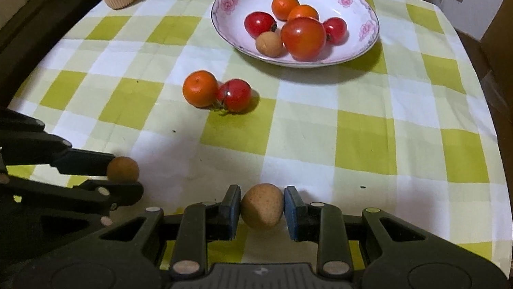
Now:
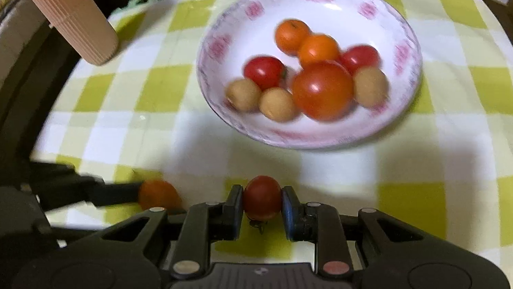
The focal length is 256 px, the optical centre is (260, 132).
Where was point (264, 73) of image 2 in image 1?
[260, 23]
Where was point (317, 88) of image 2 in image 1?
[299, 31]
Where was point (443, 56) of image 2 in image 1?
[400, 42]
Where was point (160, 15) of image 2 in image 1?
out of view
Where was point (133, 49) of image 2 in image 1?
[151, 1]
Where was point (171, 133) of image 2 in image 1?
[176, 58]
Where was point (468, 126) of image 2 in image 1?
[415, 88]
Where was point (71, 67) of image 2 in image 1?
[87, 9]
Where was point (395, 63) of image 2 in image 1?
[360, 35]
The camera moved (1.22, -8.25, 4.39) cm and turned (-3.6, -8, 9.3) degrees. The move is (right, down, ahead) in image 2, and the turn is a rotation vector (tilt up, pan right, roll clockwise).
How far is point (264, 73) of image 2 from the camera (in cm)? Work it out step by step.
Match in image 1: (260, 23)
Lens distortion: too large to triangulate
Estimated depth: about 18.5 cm
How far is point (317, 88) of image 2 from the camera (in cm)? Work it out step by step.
Match in image 1: (299, 31)
Lens distortion: too large to triangulate
Estimated depth: about 15.8 cm
